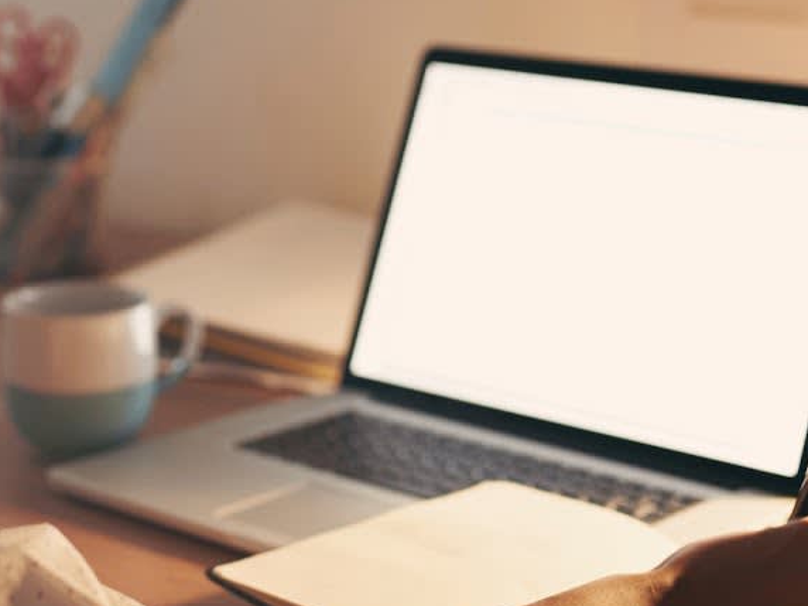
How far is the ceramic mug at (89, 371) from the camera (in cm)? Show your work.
Edges: (0, 356), (199, 356)
Actual size ≈ 12.8 cm
Size in pixels = 199 - 0 = 199 px
Focal length ≈ 1770 px
Depth = focal length × actual size / size in pixels = 1770 × 12.8 / 199 = 113.8 cm
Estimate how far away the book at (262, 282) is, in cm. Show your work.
Edges: (118, 276), (351, 338)
Actual size ≈ 19.6 cm
Size in pixels = √((351 - 118)² + (338 - 276)²) = 241 px
Depth = focal length × actual size / size in pixels = 1770 × 19.6 / 241 = 144.0 cm
